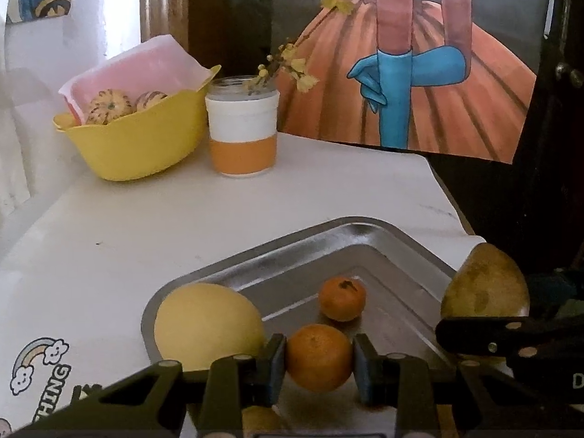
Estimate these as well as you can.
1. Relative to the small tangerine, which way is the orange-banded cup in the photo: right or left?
left
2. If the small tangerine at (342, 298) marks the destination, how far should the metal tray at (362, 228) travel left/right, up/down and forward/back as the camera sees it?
left by 2.1 cm, then down by 4.9 cm, then back by 7.2 cm
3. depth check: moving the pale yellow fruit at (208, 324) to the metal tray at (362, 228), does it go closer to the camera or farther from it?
farther
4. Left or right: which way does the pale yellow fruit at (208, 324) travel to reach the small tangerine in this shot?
right
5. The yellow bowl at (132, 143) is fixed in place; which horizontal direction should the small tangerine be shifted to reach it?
left
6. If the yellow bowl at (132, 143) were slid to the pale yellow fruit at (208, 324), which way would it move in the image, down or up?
down
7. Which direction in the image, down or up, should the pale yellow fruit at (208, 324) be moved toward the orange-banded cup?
up
